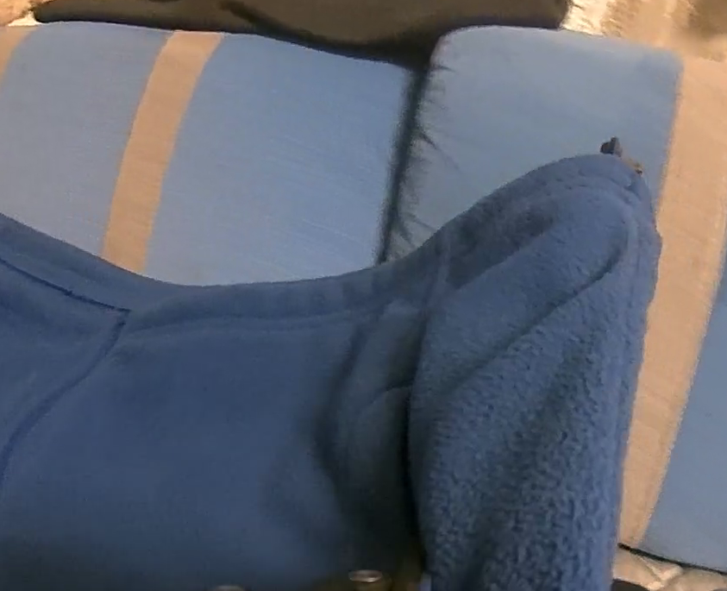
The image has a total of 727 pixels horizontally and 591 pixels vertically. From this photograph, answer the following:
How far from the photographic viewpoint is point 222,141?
0.451 m

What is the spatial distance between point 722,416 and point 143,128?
0.449 meters

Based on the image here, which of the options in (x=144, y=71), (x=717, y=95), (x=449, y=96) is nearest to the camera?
(x=717, y=95)

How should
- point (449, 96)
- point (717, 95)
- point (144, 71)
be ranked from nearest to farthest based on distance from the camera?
point (717, 95) < point (449, 96) < point (144, 71)

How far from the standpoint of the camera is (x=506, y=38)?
15.64 inches

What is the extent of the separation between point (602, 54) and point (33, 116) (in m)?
0.449

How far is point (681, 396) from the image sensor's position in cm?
34.1

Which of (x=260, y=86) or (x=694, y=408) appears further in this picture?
(x=260, y=86)

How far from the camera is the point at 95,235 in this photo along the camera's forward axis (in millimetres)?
473

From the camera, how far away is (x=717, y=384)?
13.04 inches

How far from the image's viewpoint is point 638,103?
0.353 meters

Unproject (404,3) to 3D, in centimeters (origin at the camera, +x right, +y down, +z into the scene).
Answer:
(2.2, -21.7, 44.1)

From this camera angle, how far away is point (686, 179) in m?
0.337

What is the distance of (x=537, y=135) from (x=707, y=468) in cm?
23.0

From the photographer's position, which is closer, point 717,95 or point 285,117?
point 717,95

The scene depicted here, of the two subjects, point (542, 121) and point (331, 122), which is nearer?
point (542, 121)

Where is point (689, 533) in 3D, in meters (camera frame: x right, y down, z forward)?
(0.206, 0.149, 0.352)

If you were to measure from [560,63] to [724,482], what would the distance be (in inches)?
11.17

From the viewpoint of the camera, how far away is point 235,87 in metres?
0.453

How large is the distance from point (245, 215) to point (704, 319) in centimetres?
30.7

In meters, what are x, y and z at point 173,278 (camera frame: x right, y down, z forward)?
(-0.139, -0.016, 0.459)

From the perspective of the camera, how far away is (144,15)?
19.27 inches

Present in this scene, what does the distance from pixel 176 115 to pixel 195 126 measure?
2.0 centimetres
